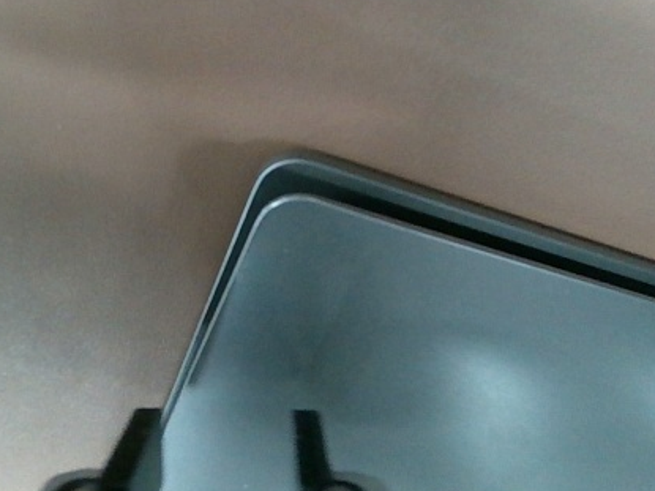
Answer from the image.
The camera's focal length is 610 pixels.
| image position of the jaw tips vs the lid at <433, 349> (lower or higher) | lower |
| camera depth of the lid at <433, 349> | 17.9 centimetres |
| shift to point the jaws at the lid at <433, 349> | 6.0 centimetres right; 2.1 centimetres up |
